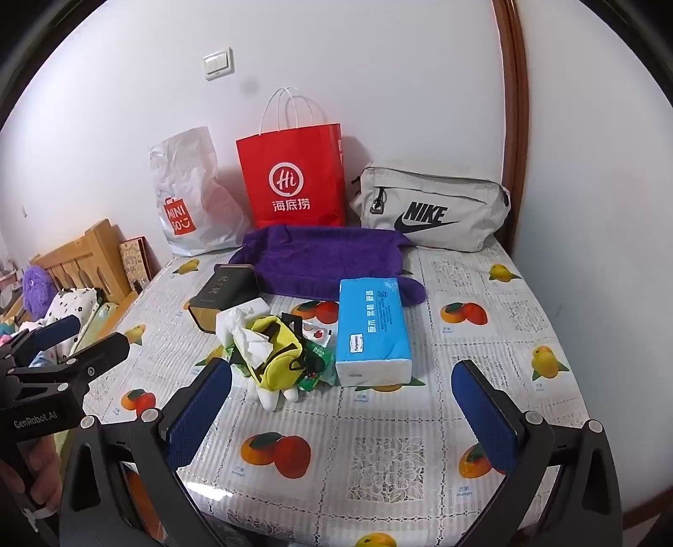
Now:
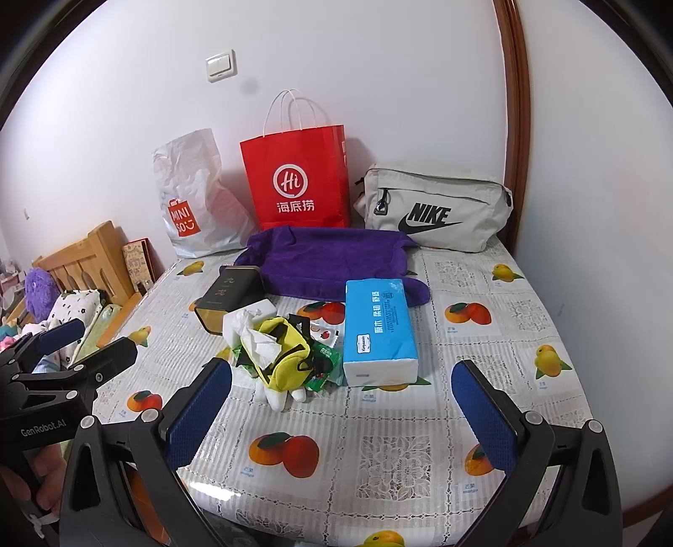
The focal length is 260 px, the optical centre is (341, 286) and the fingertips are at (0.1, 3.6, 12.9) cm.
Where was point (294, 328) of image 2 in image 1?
[286, 327]
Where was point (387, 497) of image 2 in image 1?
[379, 499]
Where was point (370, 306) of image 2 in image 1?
[364, 305]
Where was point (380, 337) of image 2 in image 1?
[374, 337]
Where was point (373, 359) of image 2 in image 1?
[366, 359]
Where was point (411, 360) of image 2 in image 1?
[404, 360]
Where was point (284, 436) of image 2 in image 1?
[275, 436]
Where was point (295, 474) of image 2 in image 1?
[286, 474]
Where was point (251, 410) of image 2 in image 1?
[243, 409]
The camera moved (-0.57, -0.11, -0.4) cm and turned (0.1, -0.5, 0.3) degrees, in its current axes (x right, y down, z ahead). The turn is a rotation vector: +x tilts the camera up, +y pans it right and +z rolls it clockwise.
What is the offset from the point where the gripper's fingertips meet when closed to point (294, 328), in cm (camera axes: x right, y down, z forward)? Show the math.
In image 1: (286, 327)
Lens distortion: small
Corrected for the turn = (286, 327) rotated by (-0.1, 0.5, -0.3) degrees = (289, 328)
Disparity in x = 289 - 294 = -5 px, too small to triangulate
Depth by eye ≈ 32.6 cm
Right of the camera ≈ -6.1 cm
Down from the camera ≈ 5.3 cm
Offset = (right, down, depth) - fingertips = (-6.1, 5.3, 32.6) - (0.1, 3.6, 12.9) = (-6.2, 1.7, 19.7) cm
Would closing now pinch that exact spot? no
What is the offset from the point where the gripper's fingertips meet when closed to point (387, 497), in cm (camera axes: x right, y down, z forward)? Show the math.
In image 1: (379, 499)
Lens distortion: too large to triangulate
Depth by eye ≈ 19.6 cm
Right of the camera ≈ 4.7 cm
Down from the camera ≈ 21.4 cm
Offset = (right, down, depth) - fingertips = (4.7, 21.4, 19.6) - (0.1, 3.6, 12.9) = (4.6, 17.8, 6.7) cm
Would closing now pinch that exact spot? no
